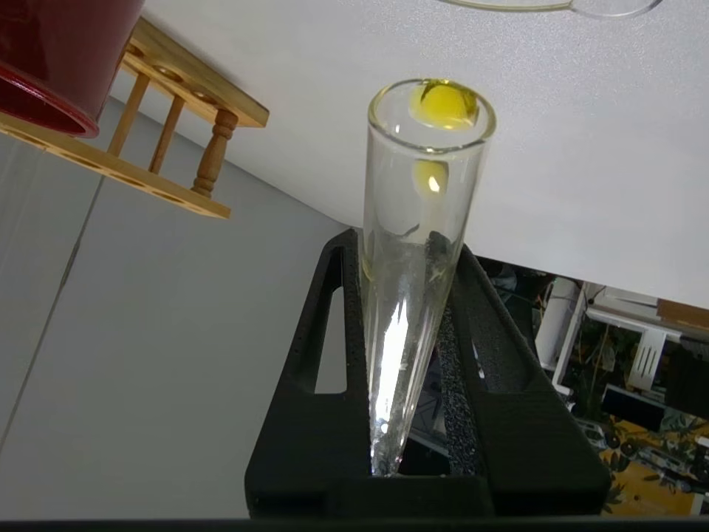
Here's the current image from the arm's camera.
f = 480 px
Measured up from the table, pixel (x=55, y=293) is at 20.5 centimeters.
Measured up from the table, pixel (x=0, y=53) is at 8.5 centimeters.
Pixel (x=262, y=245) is 8.1 centimeters above the table.
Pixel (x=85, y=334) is 24.2 centimeters above the table.
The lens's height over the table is 11.0 centimeters.
